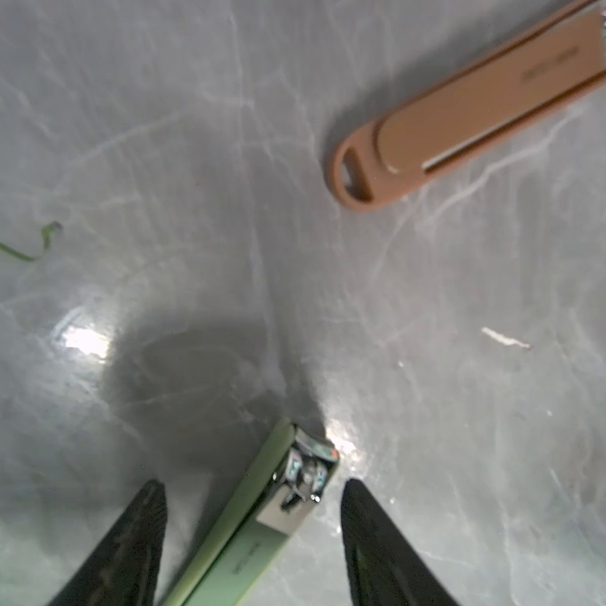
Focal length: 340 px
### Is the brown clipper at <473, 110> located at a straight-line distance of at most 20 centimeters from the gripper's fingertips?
Yep

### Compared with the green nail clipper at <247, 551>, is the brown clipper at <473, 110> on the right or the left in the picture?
Right

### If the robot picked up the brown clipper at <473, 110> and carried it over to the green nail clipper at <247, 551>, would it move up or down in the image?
Down

